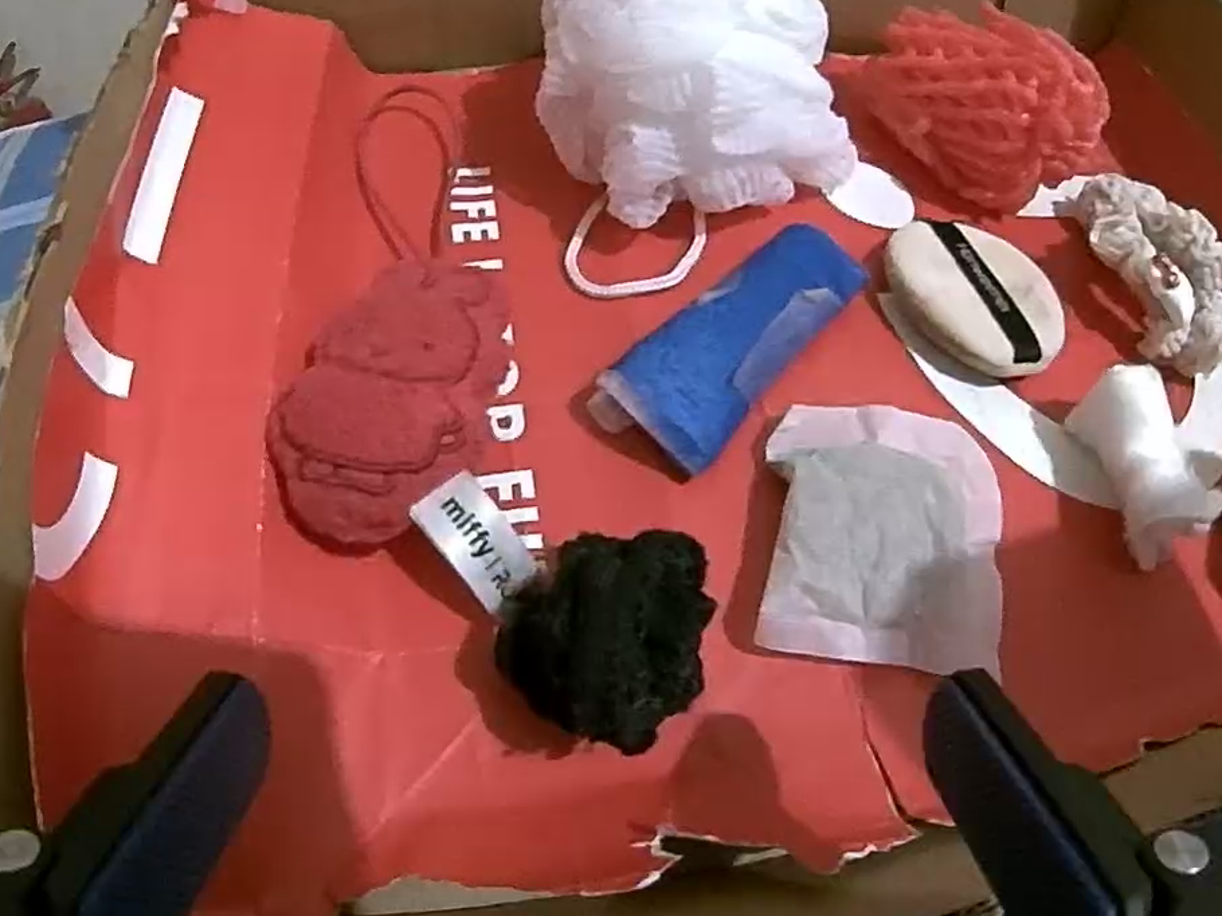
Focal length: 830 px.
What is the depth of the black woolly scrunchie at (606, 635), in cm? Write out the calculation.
Physical size ≈ 3.3 cm
Edges: (587, 742), (619, 538)
Apparent size = sqrt((619 - 587)^2 + (742 - 538)^2) = 206 px
Depth = focal length * physical size / apparent size = 830 * 3.3 / 206 = 13.3 cm
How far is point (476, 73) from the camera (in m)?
0.260
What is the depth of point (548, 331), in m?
0.201
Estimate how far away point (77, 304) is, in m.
0.136
